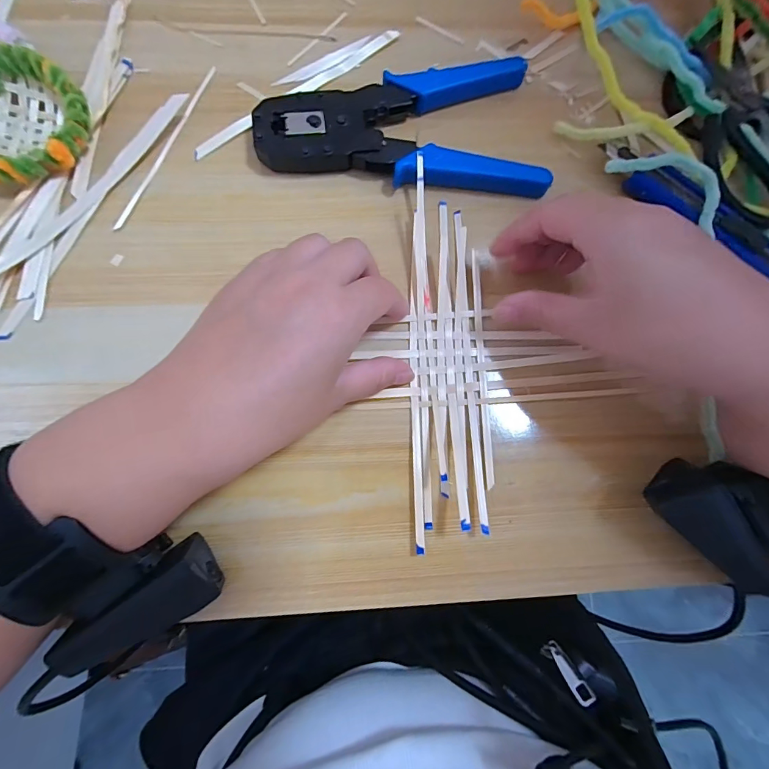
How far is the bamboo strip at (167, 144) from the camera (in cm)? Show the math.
Edges: (215, 68), (115, 231)
Actual size parallel to the image plane ≈ 12.9 cm
Size in pixels = √((215 - 115)² + (231 - 68)²) = 191 px
Focal length ≈ 400 px
Depth = focal length · actual size / size in pixels = 400 · 12.9 / 191 = 27.0 cm
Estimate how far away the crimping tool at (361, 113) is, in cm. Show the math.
Edges: (251, 117), (521, 83)
Actual size parallel to the image plane ≈ 18.7 cm
Size in pixels = √((521 - 251)² + (117 - 83)²) = 272 px
Depth = focal length · actual size / size in pixels = 400 · 18.7 / 272 = 27.5 cm
